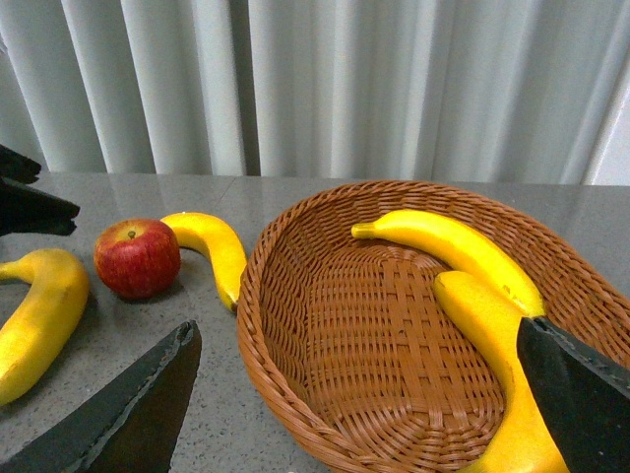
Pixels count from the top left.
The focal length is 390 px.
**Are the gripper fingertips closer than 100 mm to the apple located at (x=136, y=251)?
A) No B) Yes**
A)

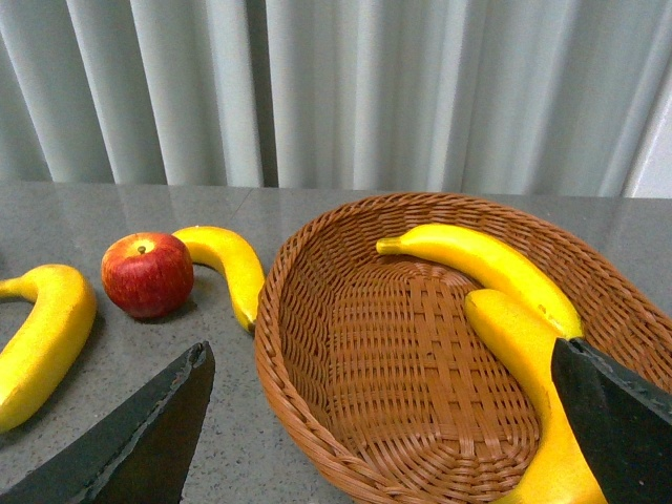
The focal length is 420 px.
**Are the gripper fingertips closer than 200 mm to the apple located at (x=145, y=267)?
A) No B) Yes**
A)

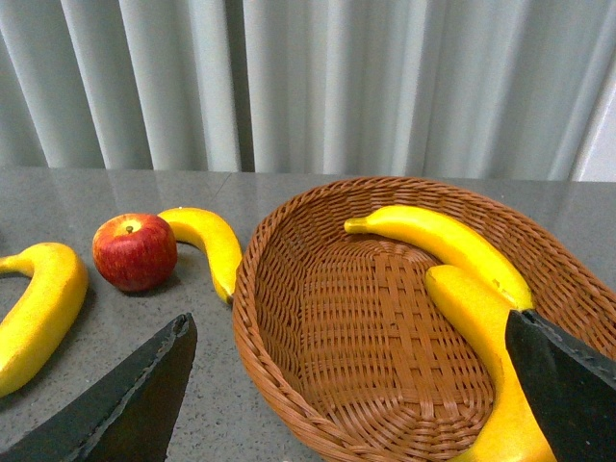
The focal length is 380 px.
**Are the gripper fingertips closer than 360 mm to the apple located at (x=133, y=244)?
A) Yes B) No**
A)

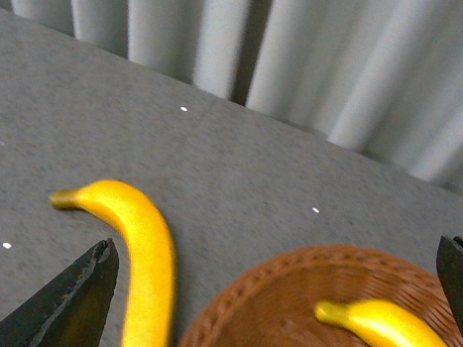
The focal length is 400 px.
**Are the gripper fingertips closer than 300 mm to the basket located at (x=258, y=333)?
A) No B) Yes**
B)

